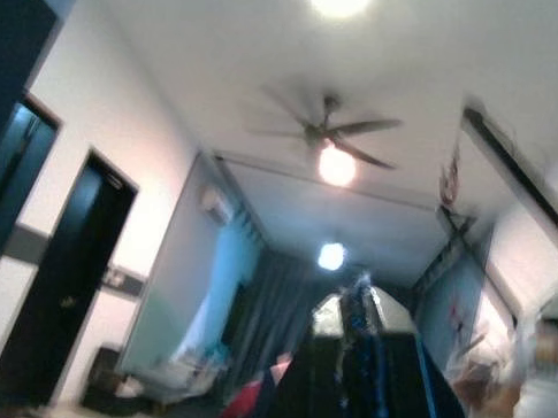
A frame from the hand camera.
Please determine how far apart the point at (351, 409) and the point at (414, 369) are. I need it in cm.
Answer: 1.2 cm
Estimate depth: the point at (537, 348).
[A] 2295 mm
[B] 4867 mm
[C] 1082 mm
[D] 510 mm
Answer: [C]
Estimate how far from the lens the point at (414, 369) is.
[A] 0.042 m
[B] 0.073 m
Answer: [B]
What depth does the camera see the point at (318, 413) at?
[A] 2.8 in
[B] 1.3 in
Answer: [A]
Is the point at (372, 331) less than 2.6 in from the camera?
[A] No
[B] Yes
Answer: [A]
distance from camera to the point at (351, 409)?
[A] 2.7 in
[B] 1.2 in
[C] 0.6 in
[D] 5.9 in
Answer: [A]
